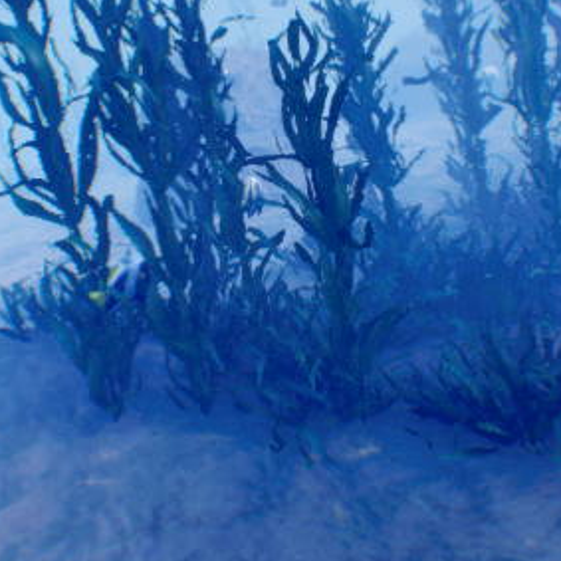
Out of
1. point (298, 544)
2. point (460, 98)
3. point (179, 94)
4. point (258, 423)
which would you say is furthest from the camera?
point (179, 94)

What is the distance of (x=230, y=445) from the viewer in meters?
6.04

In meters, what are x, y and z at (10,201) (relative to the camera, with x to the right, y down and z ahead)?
(-12.79, -3.98, 30.21)

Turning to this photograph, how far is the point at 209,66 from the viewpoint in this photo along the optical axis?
19.2 feet

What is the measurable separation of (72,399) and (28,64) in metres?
3.29

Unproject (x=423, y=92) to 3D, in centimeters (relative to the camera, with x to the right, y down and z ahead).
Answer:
(629, -839, 2678)

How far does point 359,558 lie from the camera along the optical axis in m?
4.73

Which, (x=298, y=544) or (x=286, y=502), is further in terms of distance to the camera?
(x=286, y=502)

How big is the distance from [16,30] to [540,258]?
22.5ft

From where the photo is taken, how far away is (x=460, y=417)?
5.50 metres

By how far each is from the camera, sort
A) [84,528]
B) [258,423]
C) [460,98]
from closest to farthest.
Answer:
[84,528] < [258,423] < [460,98]

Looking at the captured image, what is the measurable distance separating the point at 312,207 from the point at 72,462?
3043 mm

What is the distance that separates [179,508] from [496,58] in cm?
2424

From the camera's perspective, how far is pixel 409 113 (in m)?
28.2

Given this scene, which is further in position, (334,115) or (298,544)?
(334,115)

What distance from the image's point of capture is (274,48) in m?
5.01

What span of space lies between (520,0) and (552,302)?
363 cm

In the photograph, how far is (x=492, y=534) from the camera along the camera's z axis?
4533mm

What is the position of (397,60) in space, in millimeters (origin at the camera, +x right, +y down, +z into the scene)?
(5119, -9707, 26374)

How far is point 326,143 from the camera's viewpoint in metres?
5.46

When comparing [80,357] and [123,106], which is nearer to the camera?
[123,106]

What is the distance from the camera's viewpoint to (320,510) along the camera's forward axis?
5.27 metres

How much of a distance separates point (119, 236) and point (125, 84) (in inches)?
473
